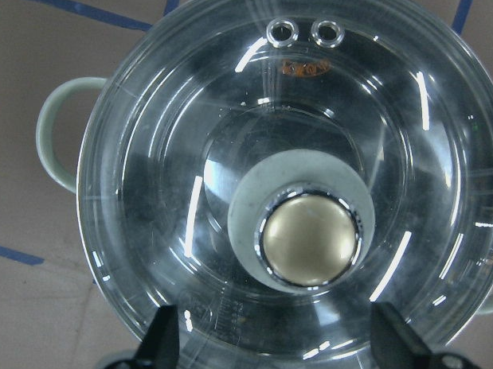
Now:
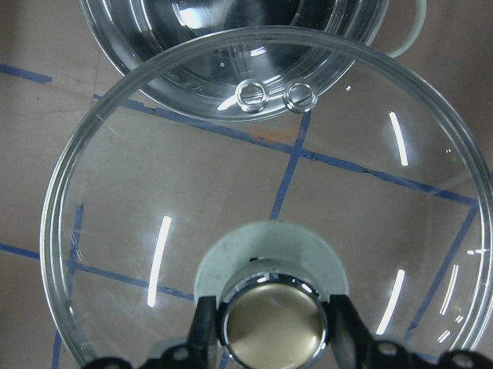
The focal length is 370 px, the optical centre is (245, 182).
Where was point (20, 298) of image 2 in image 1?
out of view
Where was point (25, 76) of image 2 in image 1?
[10, 257]
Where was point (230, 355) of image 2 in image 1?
moved
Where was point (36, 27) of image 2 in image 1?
[28, 203]
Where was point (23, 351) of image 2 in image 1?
out of view
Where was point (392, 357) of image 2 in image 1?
on the gripper
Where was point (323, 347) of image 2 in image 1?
moved
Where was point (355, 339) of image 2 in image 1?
on the gripper
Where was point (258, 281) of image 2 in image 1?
moved
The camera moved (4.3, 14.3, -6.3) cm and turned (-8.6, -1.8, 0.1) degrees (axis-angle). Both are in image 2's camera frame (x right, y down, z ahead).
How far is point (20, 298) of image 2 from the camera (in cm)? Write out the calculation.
Match in image 1: out of view, so can't triangulate
Depth by eye ≈ 52.8 cm
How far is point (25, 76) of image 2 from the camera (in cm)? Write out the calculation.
Match in image 1: (10, 257)
Lens distortion: small
Without the rotation = (10, 257) rotated by (8.6, 1.8, -0.1) degrees = (30, 200)
Disparity in y = 200 - 76 = 124 px
Pixels from centre = 200 - 182 = 18 px
Depth = (focal length * move down - pixels from centre * move ahead) / disparity = (370 * 14.3 - 18 * (-6.3)) / 124 = (5291 - (-113.4)) / 124 = 5404.4 / 124 = 43.6 cm
